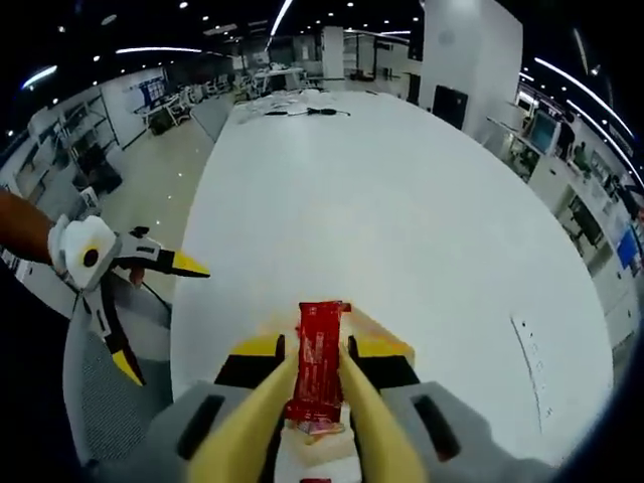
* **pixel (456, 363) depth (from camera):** 22.3 cm
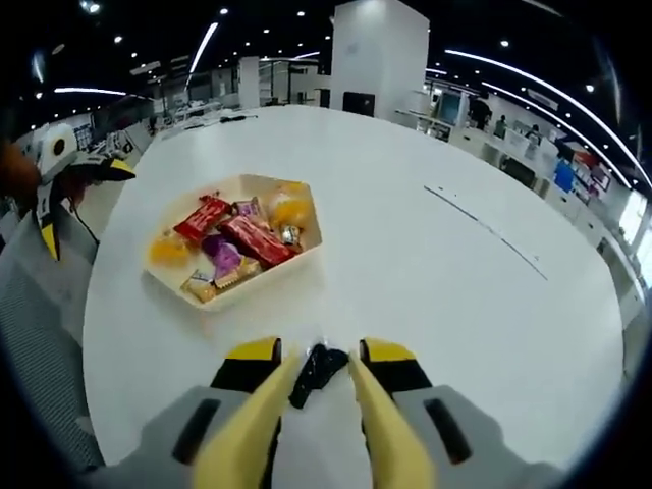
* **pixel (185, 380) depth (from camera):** 11.5 cm
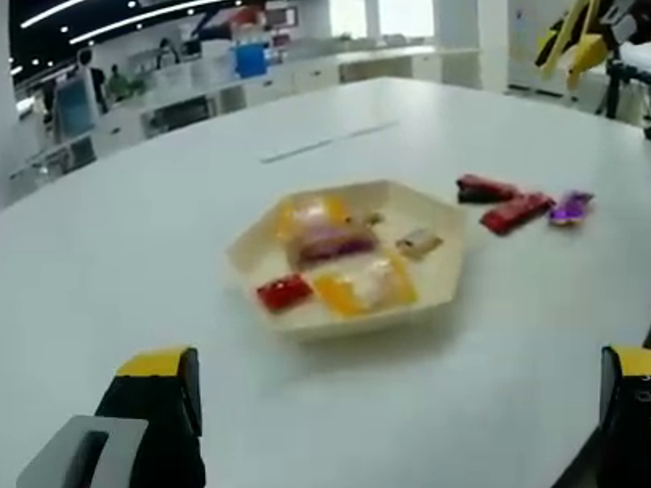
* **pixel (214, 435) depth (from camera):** 18.6 cm
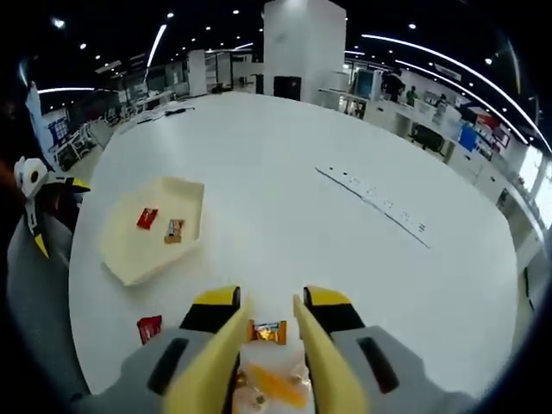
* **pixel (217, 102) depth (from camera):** 107.4 cm
